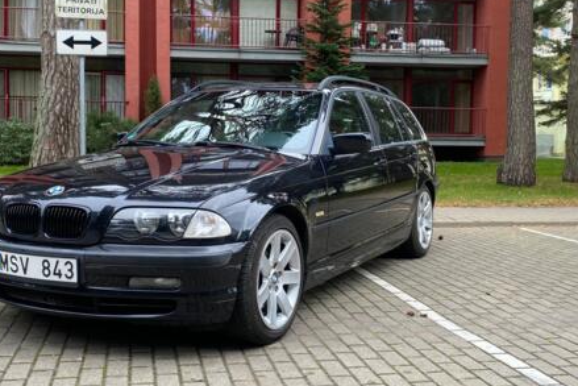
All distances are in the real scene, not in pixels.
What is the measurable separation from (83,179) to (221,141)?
1.24 metres

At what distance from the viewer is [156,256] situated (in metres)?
3.68

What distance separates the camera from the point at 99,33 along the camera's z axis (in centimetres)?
787

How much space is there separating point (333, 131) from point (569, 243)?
16.7 feet

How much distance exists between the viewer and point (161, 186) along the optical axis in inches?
156

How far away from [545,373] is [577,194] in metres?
11.4

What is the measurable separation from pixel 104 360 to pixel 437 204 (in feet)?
30.4

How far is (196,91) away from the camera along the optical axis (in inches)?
237

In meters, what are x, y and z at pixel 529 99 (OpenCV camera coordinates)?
(5.35, -2.09, 15.73)

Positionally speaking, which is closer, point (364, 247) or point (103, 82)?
point (364, 247)

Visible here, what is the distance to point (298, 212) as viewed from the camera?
4.50m

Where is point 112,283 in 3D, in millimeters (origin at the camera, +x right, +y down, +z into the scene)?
(-957, 492, 3718)

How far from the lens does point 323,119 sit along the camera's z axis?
5.30 metres

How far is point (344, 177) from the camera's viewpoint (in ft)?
17.1

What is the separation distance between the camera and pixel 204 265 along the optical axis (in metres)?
3.71

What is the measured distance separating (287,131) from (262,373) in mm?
1990

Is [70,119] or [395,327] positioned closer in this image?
[395,327]

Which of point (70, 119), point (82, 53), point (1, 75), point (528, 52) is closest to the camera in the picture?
point (82, 53)

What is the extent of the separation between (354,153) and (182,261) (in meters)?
2.09

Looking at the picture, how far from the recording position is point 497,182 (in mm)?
16135

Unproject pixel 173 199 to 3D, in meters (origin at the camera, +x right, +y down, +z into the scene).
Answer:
(-0.64, 0.04, 3.82)

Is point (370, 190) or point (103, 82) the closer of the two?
point (370, 190)

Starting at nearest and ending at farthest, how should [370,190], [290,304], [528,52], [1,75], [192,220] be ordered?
[192,220], [290,304], [370,190], [528,52], [1,75]
